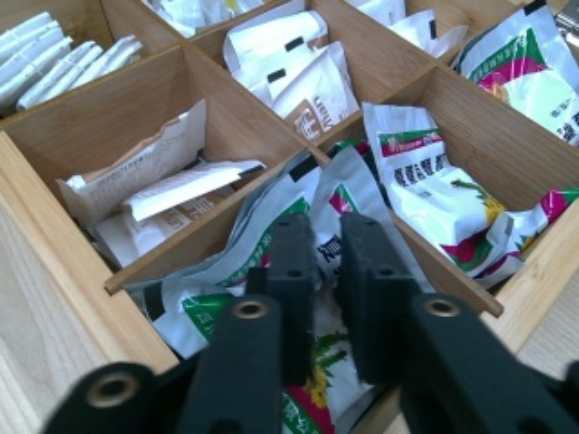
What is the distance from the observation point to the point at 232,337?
0.06 m

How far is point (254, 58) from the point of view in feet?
0.53

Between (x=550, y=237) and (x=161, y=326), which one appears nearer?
(x=161, y=326)

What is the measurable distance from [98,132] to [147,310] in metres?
0.08

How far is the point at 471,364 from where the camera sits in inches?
2.12

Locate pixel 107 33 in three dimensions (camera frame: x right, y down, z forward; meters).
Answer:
(-0.090, -0.091, 0.194)

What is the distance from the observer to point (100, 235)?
0.16 meters

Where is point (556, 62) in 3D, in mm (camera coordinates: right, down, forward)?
(120, -69, 174)

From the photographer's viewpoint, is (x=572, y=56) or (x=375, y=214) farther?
(x=572, y=56)

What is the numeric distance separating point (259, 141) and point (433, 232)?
68 mm

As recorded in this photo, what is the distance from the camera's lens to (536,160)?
14.3cm

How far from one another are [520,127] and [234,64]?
4.39 inches

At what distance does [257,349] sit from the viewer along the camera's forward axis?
0.06m

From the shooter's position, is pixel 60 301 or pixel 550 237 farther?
pixel 60 301

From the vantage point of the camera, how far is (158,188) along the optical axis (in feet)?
0.49

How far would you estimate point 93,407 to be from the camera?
5.1cm

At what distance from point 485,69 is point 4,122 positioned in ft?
0.60

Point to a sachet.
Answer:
(333, 248)
